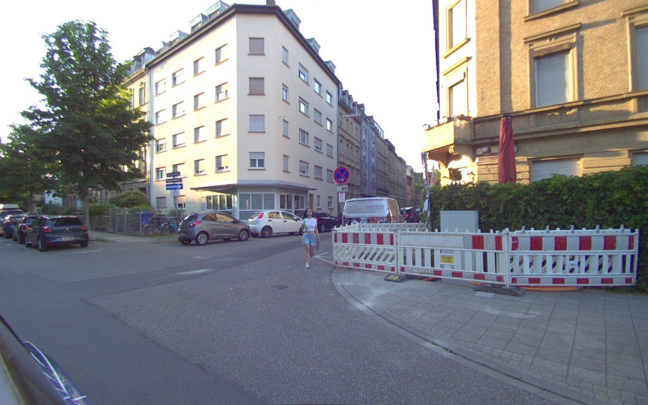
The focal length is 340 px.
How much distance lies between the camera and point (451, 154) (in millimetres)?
15757

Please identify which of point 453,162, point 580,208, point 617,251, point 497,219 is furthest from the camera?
point 453,162

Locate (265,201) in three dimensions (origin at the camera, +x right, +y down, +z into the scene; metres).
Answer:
(-4.05, 0.01, 25.45)

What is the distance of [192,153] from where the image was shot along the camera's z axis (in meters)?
29.6

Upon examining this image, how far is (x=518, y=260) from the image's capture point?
6.43 m

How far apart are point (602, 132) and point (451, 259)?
30.4 ft

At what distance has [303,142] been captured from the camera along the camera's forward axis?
31025 mm

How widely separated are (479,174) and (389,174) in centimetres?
6618

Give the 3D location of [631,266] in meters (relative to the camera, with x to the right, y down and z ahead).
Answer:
(5.42, 1.09, 5.83)

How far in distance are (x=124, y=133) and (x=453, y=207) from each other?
1772 cm

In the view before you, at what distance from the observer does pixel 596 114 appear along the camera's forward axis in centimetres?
1166

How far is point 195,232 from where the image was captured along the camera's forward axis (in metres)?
14.8

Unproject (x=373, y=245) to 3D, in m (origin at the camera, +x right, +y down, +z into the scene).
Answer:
(1.30, 1.01, 7.99)

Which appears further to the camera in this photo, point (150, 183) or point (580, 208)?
point (150, 183)

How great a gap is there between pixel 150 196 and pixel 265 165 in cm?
1677

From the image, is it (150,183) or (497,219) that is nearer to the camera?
(497,219)

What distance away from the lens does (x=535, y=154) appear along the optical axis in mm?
12810

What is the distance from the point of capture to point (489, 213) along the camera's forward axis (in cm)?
740

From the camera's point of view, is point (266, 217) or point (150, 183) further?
point (150, 183)

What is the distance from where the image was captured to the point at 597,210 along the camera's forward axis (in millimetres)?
6176

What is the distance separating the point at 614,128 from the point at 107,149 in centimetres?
2083

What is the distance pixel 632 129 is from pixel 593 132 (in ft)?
3.33

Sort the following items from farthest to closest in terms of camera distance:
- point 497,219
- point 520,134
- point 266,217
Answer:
point 266,217 > point 520,134 > point 497,219
